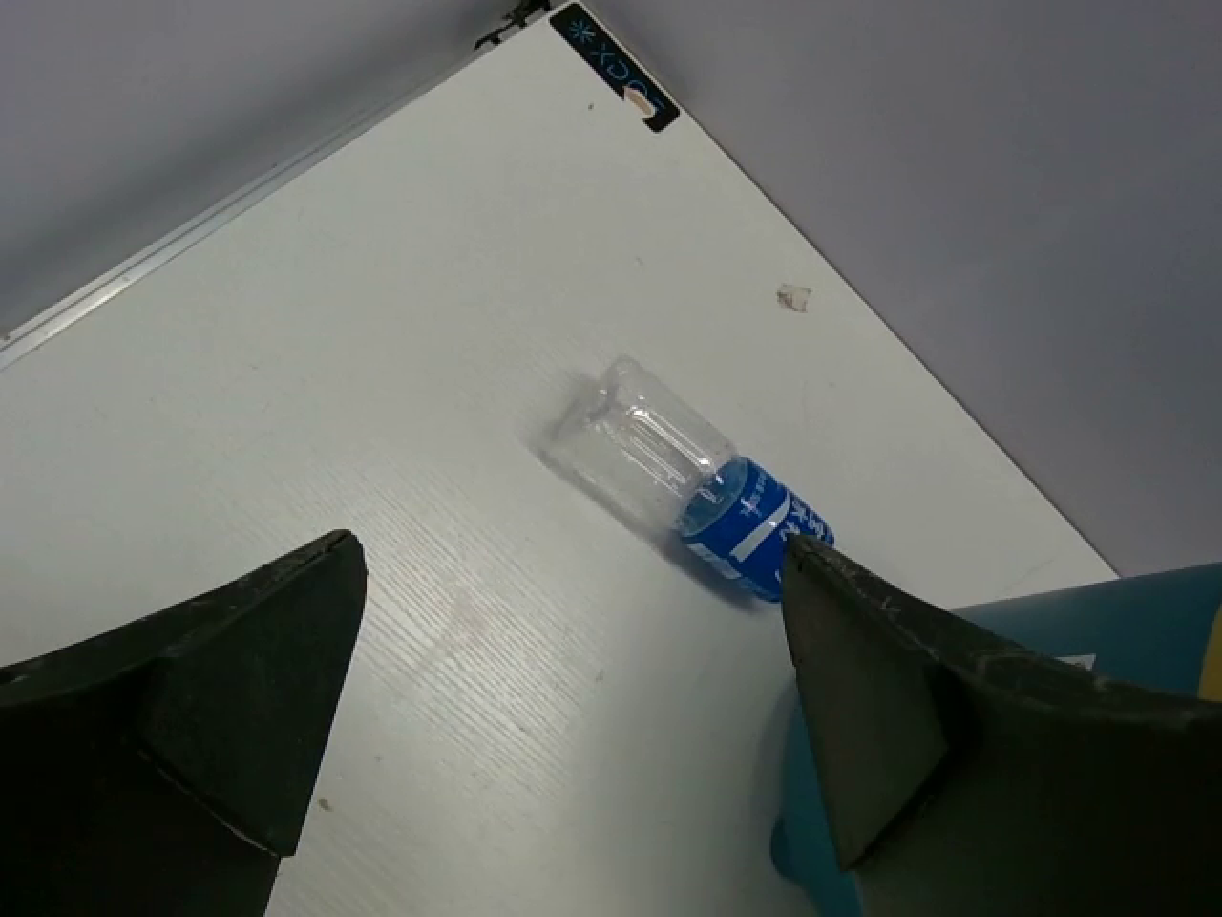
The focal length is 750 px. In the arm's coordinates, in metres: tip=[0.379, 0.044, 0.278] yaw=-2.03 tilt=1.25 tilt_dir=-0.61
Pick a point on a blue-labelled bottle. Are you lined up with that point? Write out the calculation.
Blue-labelled bottle: pixel (697, 480)
Going straight down, the gripper lands at: (369, 652)
Error right in the image ≈ 0.188 m
Error up in the image ≈ 0.113 m
Image right, in the arm's axes = (cos(yaw), sin(yaw)) = (cos(-2.03), sin(-2.03)) = (-0.443, -0.896)
Image up, in the arm's axes = (-sin(yaw), cos(yaw)) = (0.896, -0.443)
Move = error right × image right + error up × image up = 0.188 × (-0.443, -0.896) + 0.113 × (0.896, -0.443) = (0.018, -0.219) m
Target = tip + move = (0.379, 0.044) + (0.018, -0.219) = (0.397, -0.175) m
Length of the move = √(0.018² + (-0.219)²) = 0.220 m
Lined up (within 0.02 m)? 0.220 ≥ 0.02, so no
